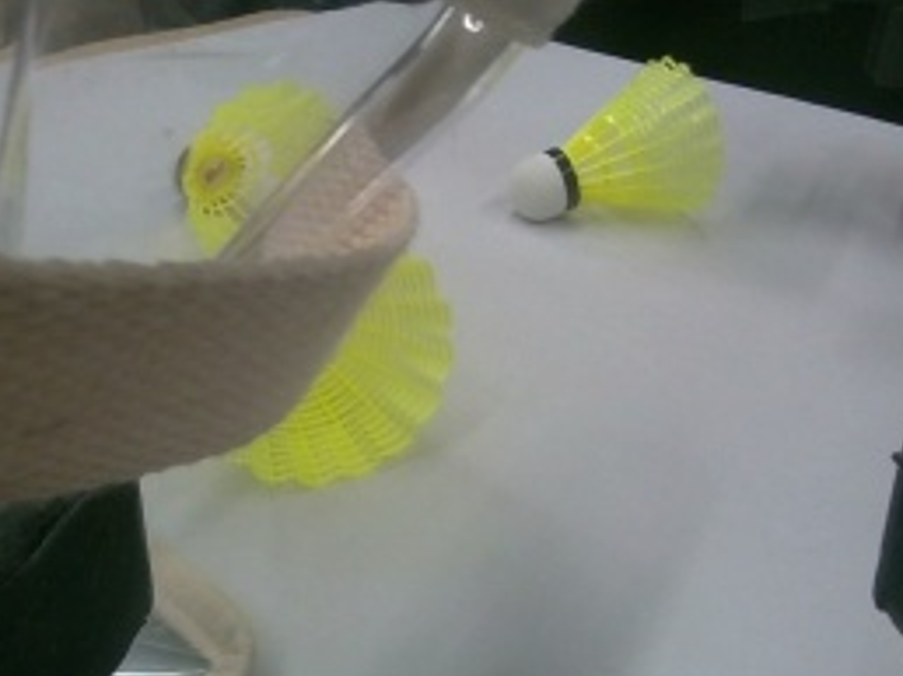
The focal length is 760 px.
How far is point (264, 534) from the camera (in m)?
0.177
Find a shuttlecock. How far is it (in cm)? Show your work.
Pixel: (348, 429)
Opposite edges: (292, 481), (446, 304)
Size in the image = √((446 - 292)² + (481 - 304)²) = 235 px
Real size ≈ 5.9 cm
Distance from the camera = focal length × real size / size in the image = 760 × 5.9 / 235 = 19.1 cm
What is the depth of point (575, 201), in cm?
31.2
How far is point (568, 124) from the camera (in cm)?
42.1
